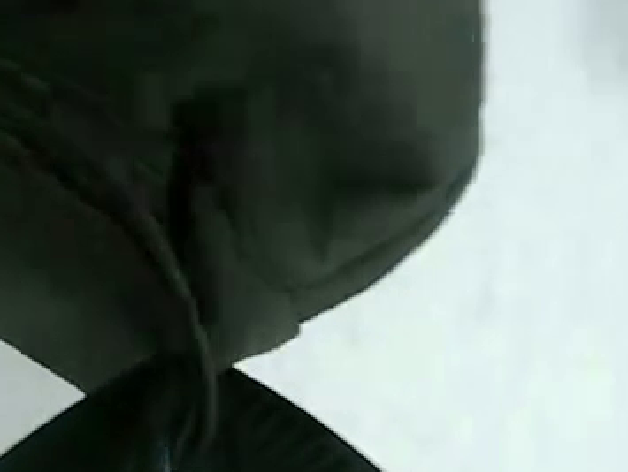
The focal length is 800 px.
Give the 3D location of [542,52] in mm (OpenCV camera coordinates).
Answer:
(39, -31, 142)

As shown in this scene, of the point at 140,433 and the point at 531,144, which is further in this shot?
the point at 531,144

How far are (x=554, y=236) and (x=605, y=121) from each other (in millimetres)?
23

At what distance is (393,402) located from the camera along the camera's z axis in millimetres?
166

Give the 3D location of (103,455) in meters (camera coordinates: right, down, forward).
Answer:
(-0.028, 0.029, 0.103)

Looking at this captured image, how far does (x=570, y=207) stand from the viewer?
0.503 ft

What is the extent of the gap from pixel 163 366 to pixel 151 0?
0.06 metres

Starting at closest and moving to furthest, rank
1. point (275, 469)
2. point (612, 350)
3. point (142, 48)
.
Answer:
point (275, 469) < point (142, 48) < point (612, 350)

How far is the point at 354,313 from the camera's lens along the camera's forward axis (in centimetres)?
15.9

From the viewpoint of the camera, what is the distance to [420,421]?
0.553 feet

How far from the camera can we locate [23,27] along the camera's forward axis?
0.437 feet

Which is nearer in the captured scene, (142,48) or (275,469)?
(275,469)

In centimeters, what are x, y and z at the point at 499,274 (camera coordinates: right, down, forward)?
(3.6, 0.8, 15.7)

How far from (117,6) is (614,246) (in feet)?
0.33

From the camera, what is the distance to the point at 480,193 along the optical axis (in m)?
0.15

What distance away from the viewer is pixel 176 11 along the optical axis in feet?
0.43

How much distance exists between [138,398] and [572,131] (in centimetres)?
8.9

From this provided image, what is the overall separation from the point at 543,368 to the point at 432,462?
0.03m

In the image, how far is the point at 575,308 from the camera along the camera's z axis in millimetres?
161

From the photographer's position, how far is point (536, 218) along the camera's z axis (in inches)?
6.05

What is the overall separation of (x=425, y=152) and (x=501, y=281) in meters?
0.03

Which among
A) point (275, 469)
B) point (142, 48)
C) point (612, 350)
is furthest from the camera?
point (612, 350)

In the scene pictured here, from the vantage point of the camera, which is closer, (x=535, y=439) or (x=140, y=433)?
(x=140, y=433)
